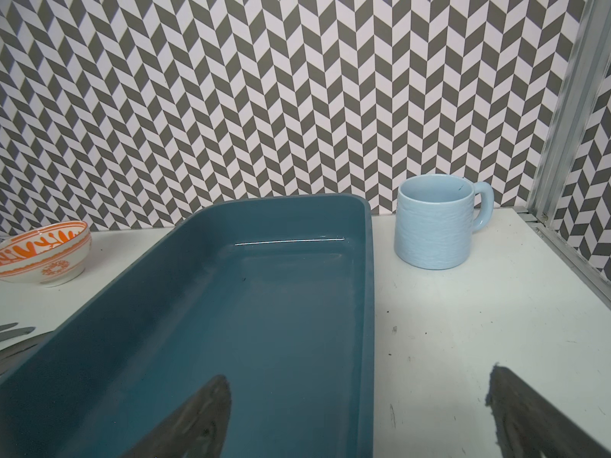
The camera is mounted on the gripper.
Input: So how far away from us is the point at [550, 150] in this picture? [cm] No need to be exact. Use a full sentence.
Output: Measured from the camera, the point at [550, 150] is 38 cm away.
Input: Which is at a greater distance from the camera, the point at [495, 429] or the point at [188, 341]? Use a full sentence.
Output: Between the point at [188, 341] and the point at [495, 429], the one that lies farther from the camera is the point at [188, 341].
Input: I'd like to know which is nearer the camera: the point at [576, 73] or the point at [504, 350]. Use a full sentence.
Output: Comparing how far the point at [576, 73] and the point at [504, 350] are from the camera, the nearer is the point at [504, 350].
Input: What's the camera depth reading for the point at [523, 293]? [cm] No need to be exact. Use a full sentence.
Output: In this image, the depth of the point at [523, 293] is roughly 26 cm.
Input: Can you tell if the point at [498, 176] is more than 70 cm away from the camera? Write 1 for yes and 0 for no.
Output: 0
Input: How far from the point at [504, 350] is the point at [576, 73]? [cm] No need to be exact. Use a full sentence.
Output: The direct distance between the point at [576, 73] and the point at [504, 350] works out to 39 cm.
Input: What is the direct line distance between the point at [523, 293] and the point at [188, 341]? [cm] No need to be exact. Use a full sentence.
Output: distance from the point at [523, 293] to the point at [188, 341] is roughly 36 cm
